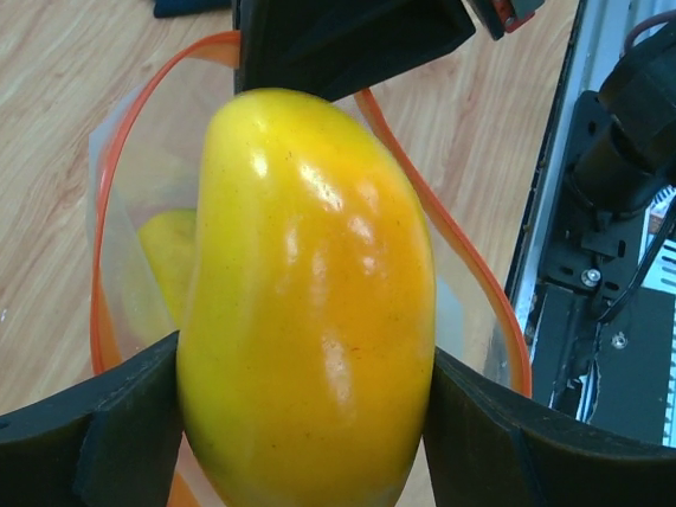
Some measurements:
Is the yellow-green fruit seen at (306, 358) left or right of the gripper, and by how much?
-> 0.002m right.
